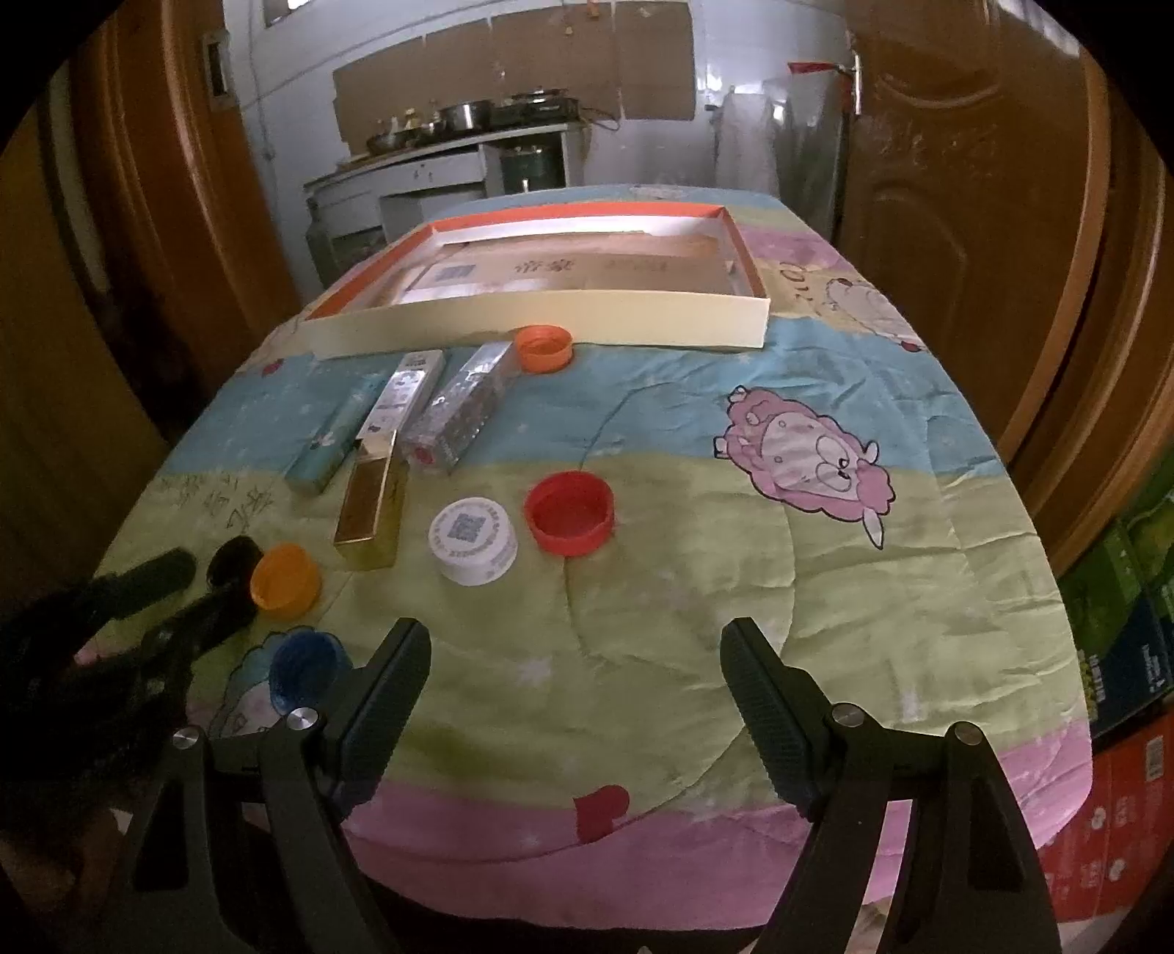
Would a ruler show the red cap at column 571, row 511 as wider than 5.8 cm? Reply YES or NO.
NO.
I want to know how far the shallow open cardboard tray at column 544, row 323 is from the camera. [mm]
Roughly 237 mm from the viewpoint.
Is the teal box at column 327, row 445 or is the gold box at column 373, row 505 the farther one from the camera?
Looks like the teal box.
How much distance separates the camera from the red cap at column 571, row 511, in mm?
About 158 mm.
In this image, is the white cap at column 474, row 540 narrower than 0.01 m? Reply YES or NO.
NO.
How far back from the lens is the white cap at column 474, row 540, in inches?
About 5.8 in.
